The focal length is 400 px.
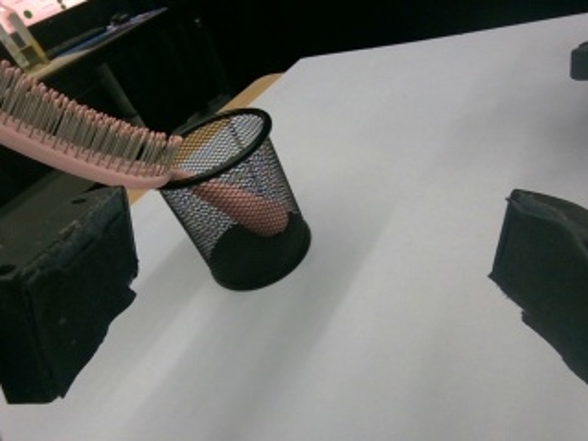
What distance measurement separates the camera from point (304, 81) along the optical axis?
0.573m

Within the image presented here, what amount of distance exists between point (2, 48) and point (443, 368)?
5.653 feet

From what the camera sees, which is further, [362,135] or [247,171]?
[362,135]

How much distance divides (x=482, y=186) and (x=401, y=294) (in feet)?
0.361

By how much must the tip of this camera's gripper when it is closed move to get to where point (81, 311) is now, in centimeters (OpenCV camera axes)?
(-4.8, 1.5, -3.8)

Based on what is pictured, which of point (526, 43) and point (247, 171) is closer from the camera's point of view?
point (247, 171)

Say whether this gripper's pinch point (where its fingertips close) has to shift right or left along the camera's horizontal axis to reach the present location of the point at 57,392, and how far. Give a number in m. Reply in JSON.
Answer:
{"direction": "left", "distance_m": 0.049}

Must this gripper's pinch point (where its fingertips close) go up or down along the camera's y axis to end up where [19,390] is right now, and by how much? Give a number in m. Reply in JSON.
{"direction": "down", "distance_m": 0.027}

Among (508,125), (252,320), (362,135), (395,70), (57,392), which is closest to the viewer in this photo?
(57,392)

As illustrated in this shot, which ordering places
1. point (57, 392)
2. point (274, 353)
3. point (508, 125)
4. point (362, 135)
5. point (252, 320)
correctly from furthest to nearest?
1. point (362, 135)
2. point (508, 125)
3. point (252, 320)
4. point (274, 353)
5. point (57, 392)

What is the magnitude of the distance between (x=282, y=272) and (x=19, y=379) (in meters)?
0.220

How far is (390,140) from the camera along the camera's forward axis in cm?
37.5

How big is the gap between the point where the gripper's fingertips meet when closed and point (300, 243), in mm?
178

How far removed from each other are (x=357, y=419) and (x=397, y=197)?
17.0cm

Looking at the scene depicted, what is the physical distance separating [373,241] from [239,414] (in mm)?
141

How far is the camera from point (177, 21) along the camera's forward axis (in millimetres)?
1286

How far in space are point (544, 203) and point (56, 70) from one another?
4.159 feet

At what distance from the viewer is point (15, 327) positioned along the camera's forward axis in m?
0.062

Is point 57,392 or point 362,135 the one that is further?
point 362,135

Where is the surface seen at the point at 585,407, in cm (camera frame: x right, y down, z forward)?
(12.1, 7.8, 16.7)

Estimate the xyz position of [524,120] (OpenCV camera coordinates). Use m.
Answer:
(0.191, -0.083, 0.332)

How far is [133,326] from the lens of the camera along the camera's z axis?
0.296 metres

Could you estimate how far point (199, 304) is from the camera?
0.291 metres

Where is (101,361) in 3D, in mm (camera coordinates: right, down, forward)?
(-136, 100, 279)

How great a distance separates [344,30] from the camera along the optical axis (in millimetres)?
1199

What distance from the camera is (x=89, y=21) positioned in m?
1.573

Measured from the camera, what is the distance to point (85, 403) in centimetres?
25.4
